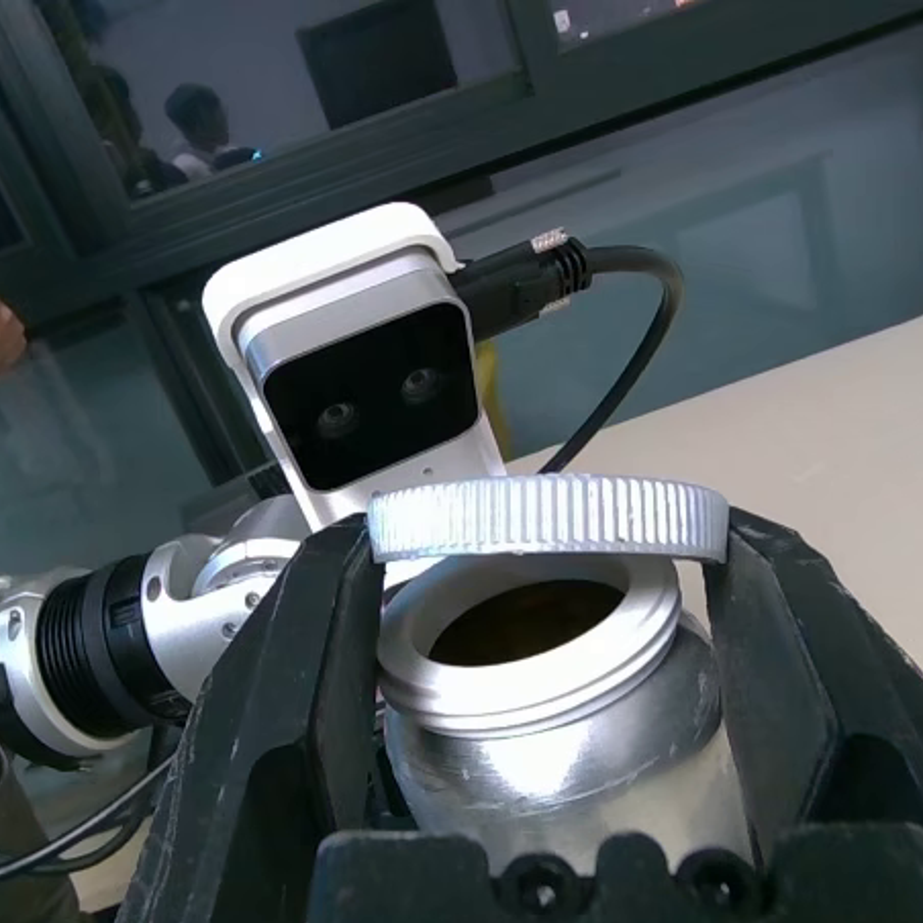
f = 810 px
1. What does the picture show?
A black gripper holds a ridged grey cap above the open mouth of a silver metal container, with another robot arm and a camera behind it.
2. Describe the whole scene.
Two black gripper fingers hold a ridged grey cap over a silver container with a wide round neck. Behind it are a small two-lens camera with a black cable and part of a silver and black robot arm, beside a pale surface. Dark-framed glass fills the background, with people visible at the upper left.
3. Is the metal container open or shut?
Open
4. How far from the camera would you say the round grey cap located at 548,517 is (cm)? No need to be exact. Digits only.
11
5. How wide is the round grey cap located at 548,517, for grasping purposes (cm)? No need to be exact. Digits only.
1
